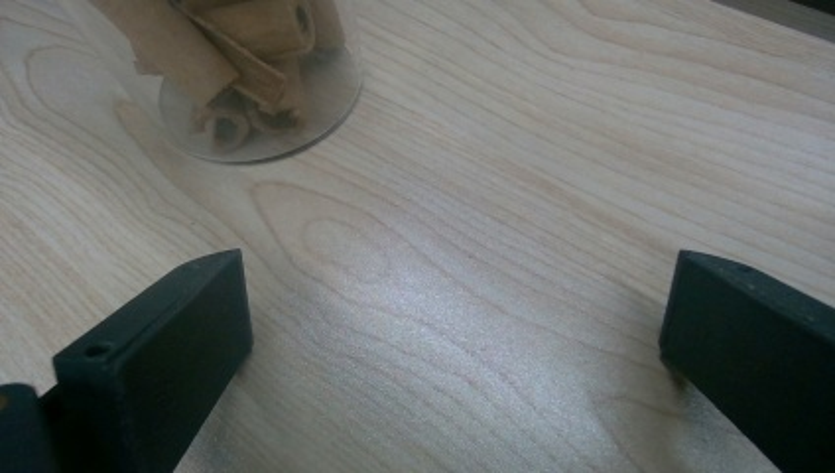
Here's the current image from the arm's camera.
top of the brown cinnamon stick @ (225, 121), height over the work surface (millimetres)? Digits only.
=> 21
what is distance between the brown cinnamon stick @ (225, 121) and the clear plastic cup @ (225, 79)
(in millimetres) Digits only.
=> 12
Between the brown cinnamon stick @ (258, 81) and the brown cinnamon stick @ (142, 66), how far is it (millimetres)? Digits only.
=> 24
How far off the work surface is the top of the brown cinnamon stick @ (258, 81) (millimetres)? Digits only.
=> 37
